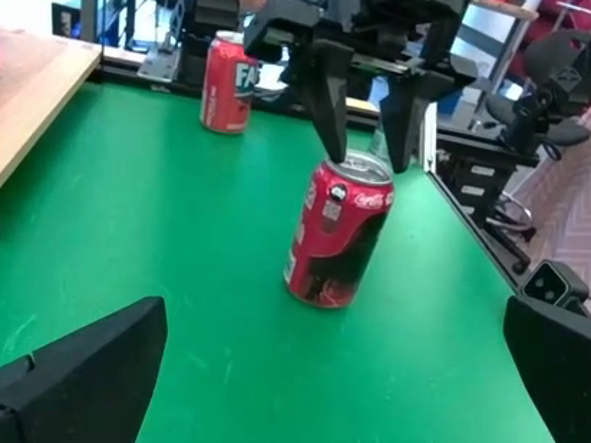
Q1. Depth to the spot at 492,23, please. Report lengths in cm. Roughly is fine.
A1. Around 335 centimetres.

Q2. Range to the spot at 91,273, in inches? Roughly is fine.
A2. Around 14 inches.

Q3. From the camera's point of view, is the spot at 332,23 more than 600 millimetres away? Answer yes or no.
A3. No.

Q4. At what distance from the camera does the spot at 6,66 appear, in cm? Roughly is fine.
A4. Around 54 centimetres.

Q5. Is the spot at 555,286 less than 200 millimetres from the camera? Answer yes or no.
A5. No.

